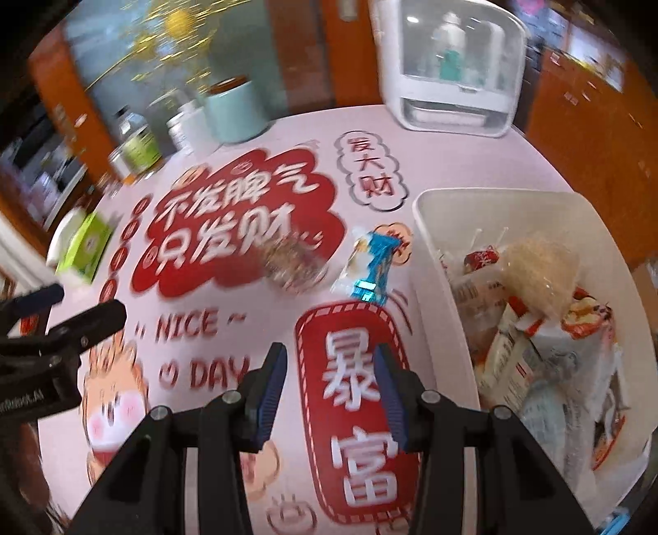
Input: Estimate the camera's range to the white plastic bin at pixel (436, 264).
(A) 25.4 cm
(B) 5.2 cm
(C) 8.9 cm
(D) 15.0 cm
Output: (D) 15.0 cm
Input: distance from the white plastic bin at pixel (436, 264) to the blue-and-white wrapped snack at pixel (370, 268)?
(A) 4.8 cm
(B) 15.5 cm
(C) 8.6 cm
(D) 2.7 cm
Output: (C) 8.6 cm
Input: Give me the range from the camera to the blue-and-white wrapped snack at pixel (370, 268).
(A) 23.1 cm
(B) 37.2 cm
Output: (A) 23.1 cm
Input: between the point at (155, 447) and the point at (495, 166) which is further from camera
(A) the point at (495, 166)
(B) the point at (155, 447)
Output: (A) the point at (495, 166)
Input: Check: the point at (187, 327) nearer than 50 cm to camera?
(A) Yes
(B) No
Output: (A) Yes
